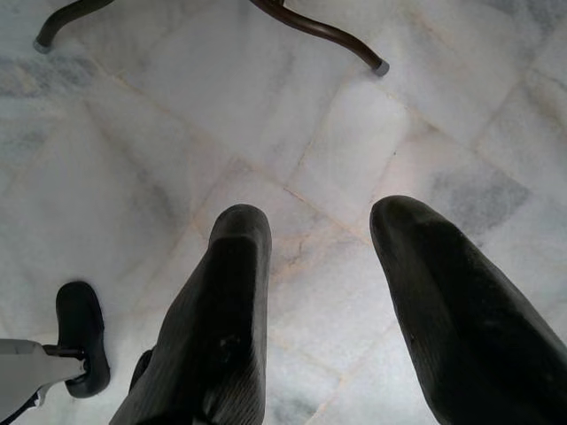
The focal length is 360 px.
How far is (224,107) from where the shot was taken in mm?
669

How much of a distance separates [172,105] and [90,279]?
0.353 meters

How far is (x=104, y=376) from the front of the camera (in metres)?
0.629

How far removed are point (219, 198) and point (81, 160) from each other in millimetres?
265

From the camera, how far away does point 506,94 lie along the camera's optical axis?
0.688 metres

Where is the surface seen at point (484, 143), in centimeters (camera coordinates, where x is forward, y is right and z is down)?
(68.2, 39.0, -12.9)

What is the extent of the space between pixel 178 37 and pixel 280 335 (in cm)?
59.0

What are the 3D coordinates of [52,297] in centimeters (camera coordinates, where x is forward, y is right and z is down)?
(64.9, -41.8, 15.9)

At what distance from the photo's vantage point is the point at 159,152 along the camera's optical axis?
26.08 inches

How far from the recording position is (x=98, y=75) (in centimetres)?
66.7

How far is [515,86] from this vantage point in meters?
0.689

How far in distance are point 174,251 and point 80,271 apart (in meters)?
0.177

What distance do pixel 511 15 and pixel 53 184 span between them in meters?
0.939

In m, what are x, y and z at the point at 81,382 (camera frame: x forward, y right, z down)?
(0.605, -0.341, 0.291)

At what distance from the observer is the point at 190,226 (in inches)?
25.90

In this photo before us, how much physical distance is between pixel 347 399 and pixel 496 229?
425 mm

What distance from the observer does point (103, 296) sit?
25.63 inches

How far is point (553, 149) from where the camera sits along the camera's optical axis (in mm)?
684
